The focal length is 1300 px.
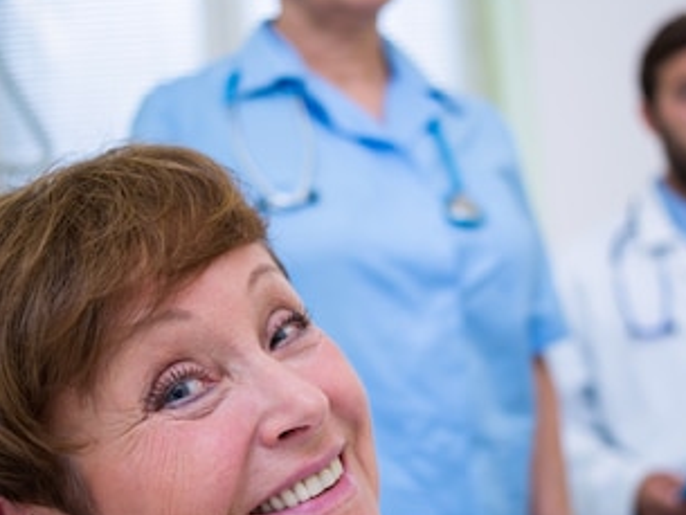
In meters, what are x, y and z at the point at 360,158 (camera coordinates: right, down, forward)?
(0.02, -0.12, 1.55)

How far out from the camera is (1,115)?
327 cm

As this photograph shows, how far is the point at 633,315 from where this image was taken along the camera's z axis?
209cm

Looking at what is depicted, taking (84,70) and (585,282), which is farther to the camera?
(84,70)

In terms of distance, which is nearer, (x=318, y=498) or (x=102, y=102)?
(x=318, y=498)

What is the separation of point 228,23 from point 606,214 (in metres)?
1.04

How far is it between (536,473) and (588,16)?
5.18ft

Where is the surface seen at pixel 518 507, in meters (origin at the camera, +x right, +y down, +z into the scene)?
(0.22, 0.31, 1.59)

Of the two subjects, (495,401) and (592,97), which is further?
(592,97)

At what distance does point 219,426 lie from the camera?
840 mm

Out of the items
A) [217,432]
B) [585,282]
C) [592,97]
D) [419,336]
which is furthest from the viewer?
[592,97]

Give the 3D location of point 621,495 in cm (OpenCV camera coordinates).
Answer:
(42, 35, 191)

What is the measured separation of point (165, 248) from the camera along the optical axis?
2.82 feet

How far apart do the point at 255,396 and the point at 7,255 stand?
0.18 metres

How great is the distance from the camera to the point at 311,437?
0.87 metres

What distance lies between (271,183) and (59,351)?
67cm

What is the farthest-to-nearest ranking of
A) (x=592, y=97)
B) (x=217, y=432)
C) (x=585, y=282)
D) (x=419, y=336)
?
(x=592, y=97)
(x=585, y=282)
(x=419, y=336)
(x=217, y=432)

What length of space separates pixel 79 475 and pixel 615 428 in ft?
4.50

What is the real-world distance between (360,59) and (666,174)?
83 cm

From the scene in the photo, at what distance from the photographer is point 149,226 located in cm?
87

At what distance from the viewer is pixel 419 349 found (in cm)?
149

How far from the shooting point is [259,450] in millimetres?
849

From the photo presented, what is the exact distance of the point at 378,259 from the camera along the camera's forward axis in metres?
1.47
